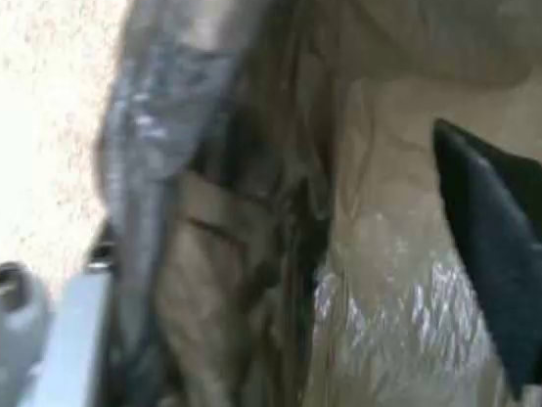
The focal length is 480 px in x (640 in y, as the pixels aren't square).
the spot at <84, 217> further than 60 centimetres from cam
No
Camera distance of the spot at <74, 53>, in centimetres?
31.6 centimetres from the camera.
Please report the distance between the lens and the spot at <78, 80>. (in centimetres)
That's 31.3 centimetres.
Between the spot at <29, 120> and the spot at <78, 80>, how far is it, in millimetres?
Just about 36 millimetres.
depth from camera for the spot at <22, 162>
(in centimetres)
About 30.0 centimetres.
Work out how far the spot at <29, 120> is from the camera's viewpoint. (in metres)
It's 0.305 metres away.
